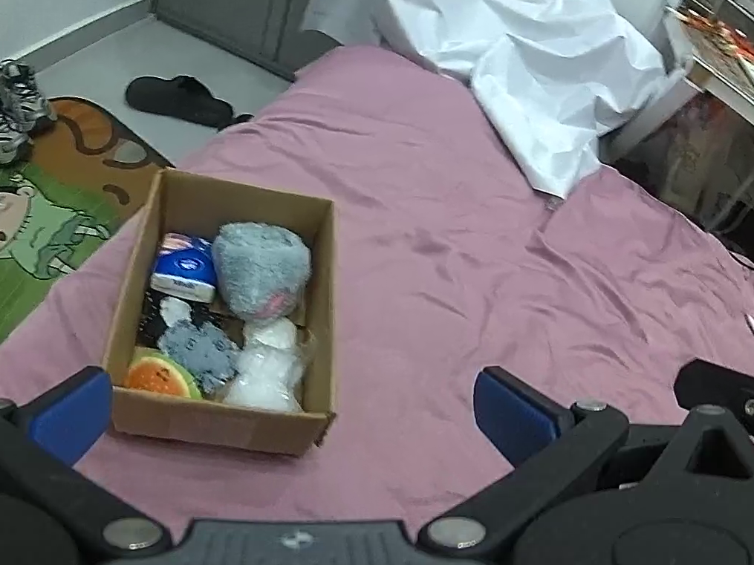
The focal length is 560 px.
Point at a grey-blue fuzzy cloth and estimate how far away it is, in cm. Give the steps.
Location: (261, 261)
Endpoints: (261, 223), (261, 319)
Apparent span = 319 - 223 = 96 px
Real span ≈ 7.7 cm
Depth = focal length × real span / apparent span = 560 × 7.7 / 96 = 44.9 cm
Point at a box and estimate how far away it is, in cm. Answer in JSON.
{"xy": [195, 204], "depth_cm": 45.7}
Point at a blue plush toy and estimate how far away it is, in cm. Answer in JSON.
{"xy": [203, 348], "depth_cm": 41.3}
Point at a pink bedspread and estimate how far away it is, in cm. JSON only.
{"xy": [459, 275], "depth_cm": 53.3}
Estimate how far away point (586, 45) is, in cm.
77.8
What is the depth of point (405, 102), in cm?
72.5
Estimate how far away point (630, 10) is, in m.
0.94
